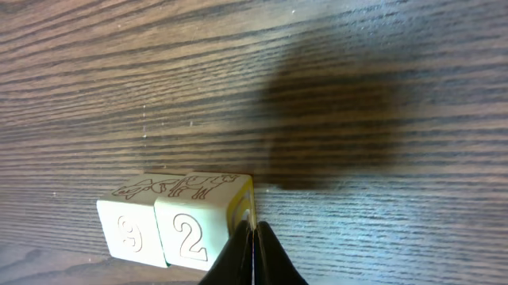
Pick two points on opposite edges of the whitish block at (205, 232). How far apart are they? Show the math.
Physical span ≈ 4.0 cm
Edge pixels: (205, 172), (205, 269)
Span in the image = 269 - 172 = 97 px
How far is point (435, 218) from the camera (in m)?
0.10
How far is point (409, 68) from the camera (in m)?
0.09
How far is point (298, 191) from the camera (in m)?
0.11
